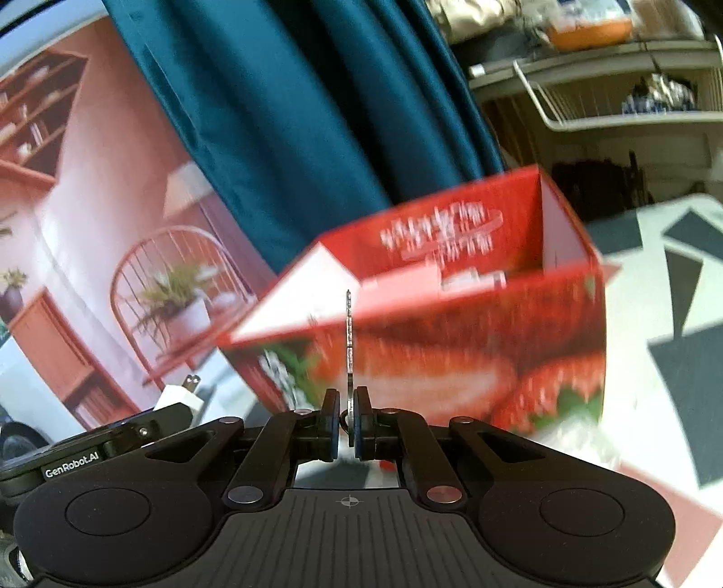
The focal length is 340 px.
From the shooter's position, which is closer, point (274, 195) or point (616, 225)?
point (616, 225)

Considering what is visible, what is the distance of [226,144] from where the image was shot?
0.46m

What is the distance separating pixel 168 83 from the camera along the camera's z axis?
383mm

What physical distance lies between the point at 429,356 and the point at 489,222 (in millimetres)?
222

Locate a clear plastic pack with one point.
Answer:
(583,434)

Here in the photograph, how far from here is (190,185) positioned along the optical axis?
896 mm

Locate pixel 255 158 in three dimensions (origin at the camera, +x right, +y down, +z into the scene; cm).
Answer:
(-14.2, -24.7, 47.7)

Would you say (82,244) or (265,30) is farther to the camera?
(82,244)

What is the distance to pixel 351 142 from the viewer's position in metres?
0.44

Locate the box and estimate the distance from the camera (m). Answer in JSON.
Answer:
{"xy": [452, 344], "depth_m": 0.189}

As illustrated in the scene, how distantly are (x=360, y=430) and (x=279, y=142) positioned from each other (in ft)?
1.51

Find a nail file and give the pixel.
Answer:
(349,344)

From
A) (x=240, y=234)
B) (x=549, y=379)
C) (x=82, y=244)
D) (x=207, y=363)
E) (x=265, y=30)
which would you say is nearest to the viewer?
(x=549, y=379)

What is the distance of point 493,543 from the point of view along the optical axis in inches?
1.64

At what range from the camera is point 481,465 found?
65 millimetres

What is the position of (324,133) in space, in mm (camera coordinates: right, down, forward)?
(-30, -256, 426)

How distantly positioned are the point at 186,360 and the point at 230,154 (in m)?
0.71

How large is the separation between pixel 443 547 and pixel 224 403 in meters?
0.48

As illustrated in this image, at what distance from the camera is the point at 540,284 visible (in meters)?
0.15

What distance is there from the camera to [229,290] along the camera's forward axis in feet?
3.33
